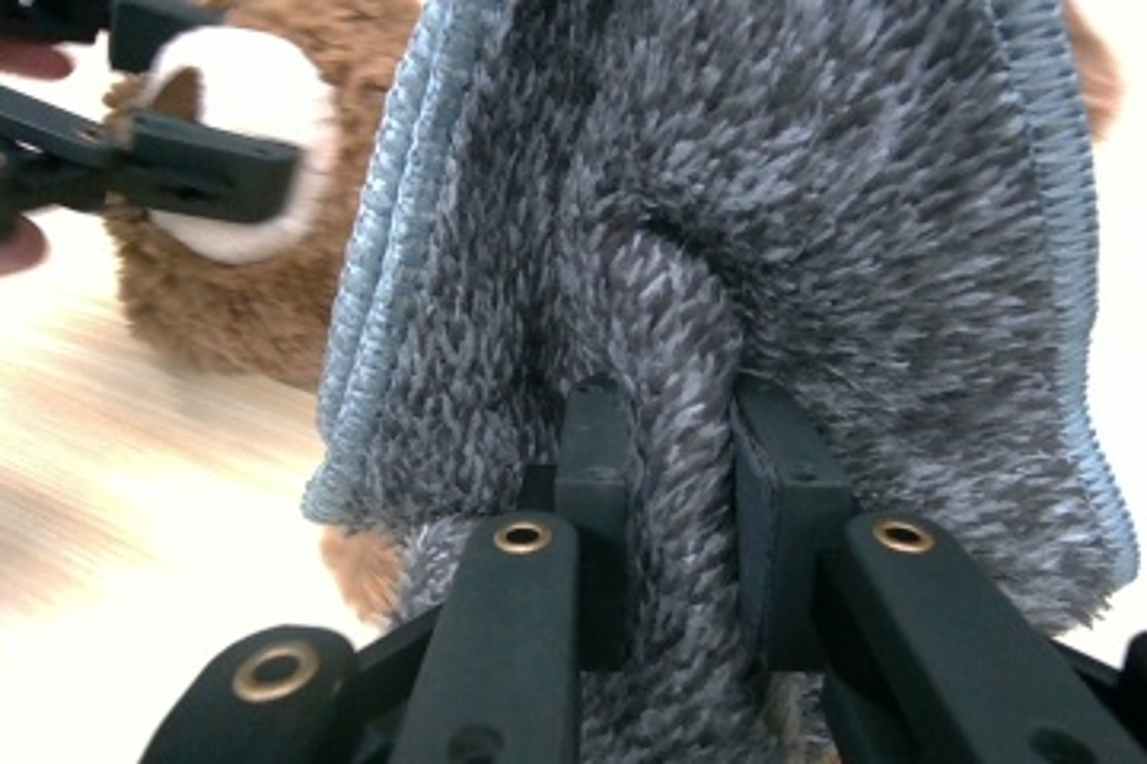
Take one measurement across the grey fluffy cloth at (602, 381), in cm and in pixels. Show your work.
Actual size: about 10.4 cm
Endpoints: (323, 381), (1084, 381)
Apparent size = 1084 - 323 = 761 px
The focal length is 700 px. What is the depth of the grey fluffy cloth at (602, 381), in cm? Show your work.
Distance = focal length * actual size / apparent size = 700 * 10.4 / 761 = 9.6 cm
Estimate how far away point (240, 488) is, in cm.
24.3
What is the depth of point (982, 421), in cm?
9.4
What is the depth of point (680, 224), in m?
0.092
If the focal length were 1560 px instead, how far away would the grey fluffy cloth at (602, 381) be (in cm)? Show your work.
Distance = focal length * actual size / apparent size = 1560 * 10.4 / 761 = 21.3 cm
